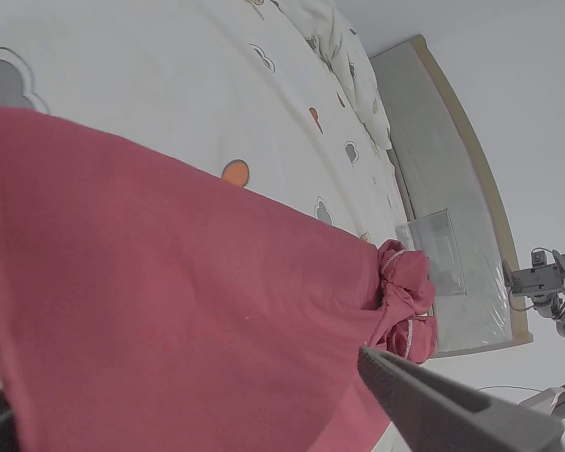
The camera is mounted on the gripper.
**Distance of the surface at (x=367, y=249) from camera < 100 millimetres?
[A] No
[B] Yes**
A

**Compute the depth of the surface at (x=82, y=74) in camera coordinates.
[A] 91 millimetres
[B] 42 millimetres**
A

**Quick one: the surface at (x=87, y=62) nearer the lens than the surface at (x=263, y=123)?
[A] No
[B] Yes**
B

**For my depth test, please say which of the surface at (x=249, y=28) and the surface at (x=299, y=45) is the farther object.
[A] the surface at (x=299, y=45)
[B] the surface at (x=249, y=28)**
A

**I'd like the distance from the camera to the surface at (x=204, y=171).
[A] 89 millimetres
[B] 31 millimetres
[C] 53 millimetres
[D] 150 millimetres**
D

**Calculate the distance from the surface at (x=204, y=171) to the surface at (x=299, y=45).
[A] 260 millimetres
[B] 460 millimetres**
B

**Based on this photo, what's the distance between the surface at (x=249, y=28) and the surface at (x=263, y=123)?
[A] 248 millimetres
[B] 160 millimetres
[C] 595 millimetres
[D] 384 millimetres**
B

